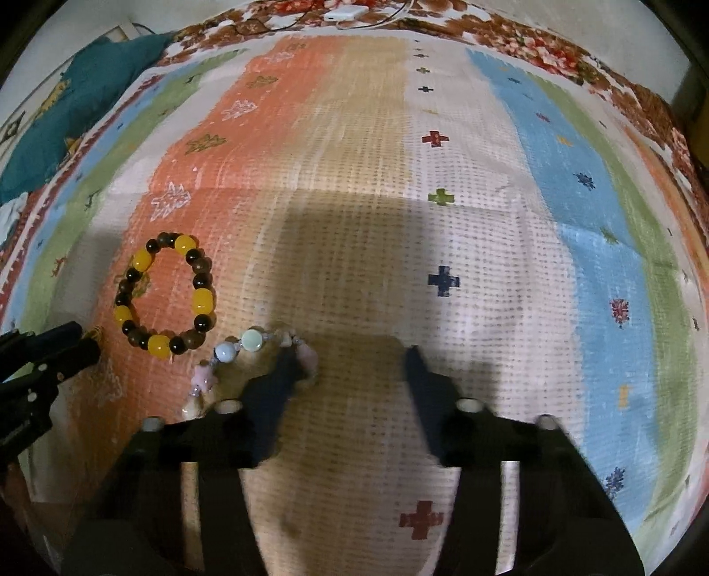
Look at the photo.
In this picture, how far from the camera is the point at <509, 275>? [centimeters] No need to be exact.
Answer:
13cm, roughly.
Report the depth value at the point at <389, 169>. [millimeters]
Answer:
Its depth is about 165mm.
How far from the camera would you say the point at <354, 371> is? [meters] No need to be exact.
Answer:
0.12m, roughly.
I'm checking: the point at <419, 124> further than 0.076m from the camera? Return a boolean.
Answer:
true
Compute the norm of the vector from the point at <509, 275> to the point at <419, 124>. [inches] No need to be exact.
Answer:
~6in
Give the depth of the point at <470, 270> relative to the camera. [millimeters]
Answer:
Around 133mm.
